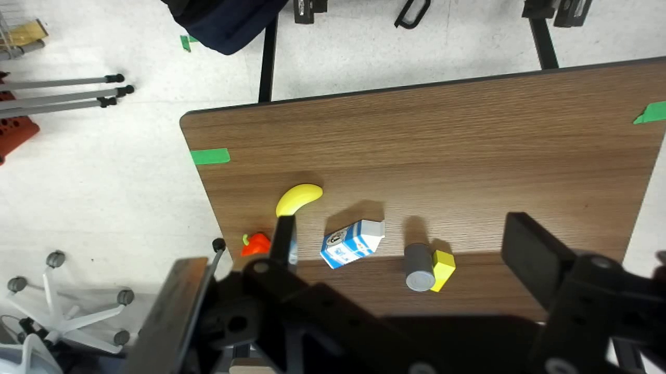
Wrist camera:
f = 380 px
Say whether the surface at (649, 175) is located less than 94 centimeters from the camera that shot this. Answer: yes
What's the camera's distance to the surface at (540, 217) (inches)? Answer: 22.2 inches
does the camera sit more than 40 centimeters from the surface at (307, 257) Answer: yes
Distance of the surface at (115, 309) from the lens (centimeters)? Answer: 211.0 centimeters
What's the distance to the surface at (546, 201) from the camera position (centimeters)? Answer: 54.7 centimeters
